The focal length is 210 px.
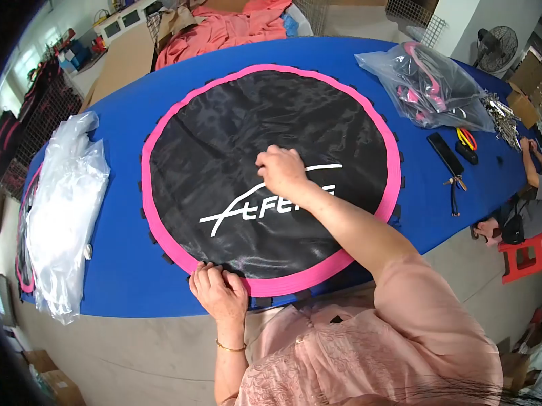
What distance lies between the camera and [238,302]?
0.365 metres

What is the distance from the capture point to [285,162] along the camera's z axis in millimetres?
415

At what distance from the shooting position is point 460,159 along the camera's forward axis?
484mm

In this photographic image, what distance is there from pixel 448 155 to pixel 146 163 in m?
0.942

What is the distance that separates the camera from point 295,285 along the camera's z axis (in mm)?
400

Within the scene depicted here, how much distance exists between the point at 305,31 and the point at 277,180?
1.573 metres

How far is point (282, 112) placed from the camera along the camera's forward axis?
1.921ft

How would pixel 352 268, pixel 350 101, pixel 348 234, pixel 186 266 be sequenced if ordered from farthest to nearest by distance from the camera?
1. pixel 350 101
2. pixel 352 268
3. pixel 186 266
4. pixel 348 234

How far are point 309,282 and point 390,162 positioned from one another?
368 mm

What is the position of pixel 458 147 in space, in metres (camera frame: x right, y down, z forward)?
(0.658, -0.200, 0.495)

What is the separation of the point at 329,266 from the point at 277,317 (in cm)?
20.9

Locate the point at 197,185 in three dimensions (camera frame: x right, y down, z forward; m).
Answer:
(-0.187, -0.042, 0.506)

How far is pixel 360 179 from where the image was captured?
0.483m

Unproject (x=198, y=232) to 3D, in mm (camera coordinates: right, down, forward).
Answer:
(-169, 67, 461)

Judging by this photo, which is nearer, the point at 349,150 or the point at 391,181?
the point at 391,181

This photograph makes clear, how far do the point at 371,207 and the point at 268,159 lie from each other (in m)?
0.265

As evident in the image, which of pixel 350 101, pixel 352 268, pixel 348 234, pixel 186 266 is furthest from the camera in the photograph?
pixel 350 101

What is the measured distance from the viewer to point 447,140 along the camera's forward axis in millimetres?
515

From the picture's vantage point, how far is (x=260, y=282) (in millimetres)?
414

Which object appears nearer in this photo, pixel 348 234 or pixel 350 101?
pixel 348 234

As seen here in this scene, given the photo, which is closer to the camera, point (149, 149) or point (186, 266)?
point (186, 266)

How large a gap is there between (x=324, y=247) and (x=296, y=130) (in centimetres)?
32.6

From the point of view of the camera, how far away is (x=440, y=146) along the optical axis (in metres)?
0.508
